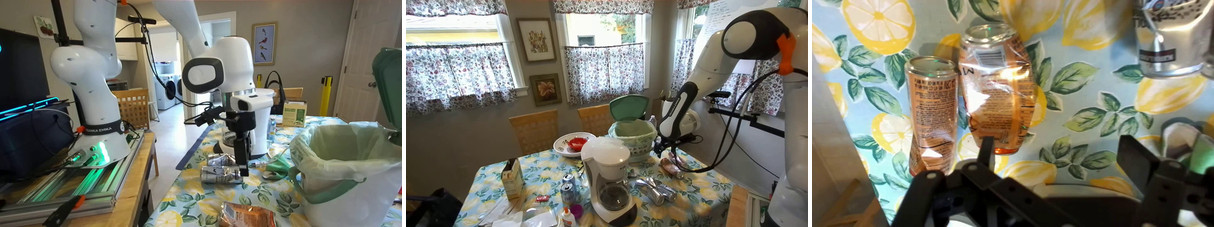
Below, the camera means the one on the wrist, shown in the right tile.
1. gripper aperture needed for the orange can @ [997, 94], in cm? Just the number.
8.3
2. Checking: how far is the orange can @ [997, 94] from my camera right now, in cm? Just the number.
25.3
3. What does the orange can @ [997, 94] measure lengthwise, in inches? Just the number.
5.9
